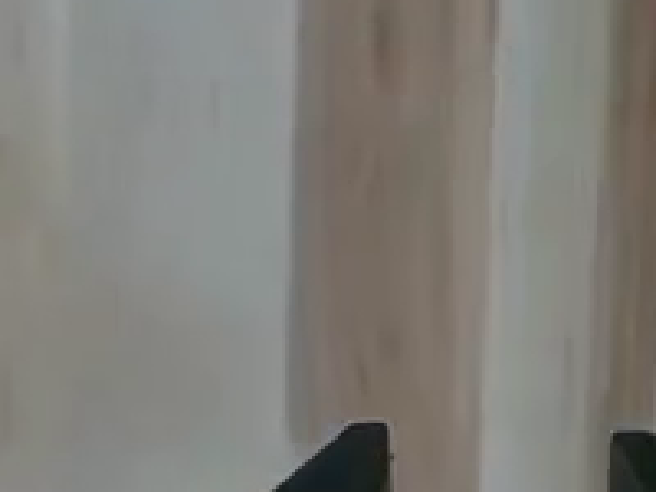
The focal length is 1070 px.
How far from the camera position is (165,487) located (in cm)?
21.1

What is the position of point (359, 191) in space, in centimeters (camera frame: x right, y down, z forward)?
(0.7, -1.1, 22.3)

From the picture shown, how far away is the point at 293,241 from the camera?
219mm

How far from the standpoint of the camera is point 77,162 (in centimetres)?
20.9

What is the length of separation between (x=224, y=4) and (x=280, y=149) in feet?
0.100

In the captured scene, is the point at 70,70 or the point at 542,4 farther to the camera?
the point at 542,4

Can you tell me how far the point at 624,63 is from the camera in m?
0.239

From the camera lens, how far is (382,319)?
22.4 centimetres

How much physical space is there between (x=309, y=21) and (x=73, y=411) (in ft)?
0.298

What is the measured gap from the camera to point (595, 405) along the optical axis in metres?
0.236

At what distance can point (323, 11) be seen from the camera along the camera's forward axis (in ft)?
0.726

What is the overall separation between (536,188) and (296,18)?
6.3cm

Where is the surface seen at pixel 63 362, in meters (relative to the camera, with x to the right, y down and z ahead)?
(-0.050, 0.023, 0.207)

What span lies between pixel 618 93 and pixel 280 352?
3.79 inches

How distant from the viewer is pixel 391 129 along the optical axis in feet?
0.737

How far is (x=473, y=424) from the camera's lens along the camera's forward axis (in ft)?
0.750

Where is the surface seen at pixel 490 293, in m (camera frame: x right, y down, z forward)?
(0.036, 0.010, 0.230)

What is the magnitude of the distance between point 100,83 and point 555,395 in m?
0.117
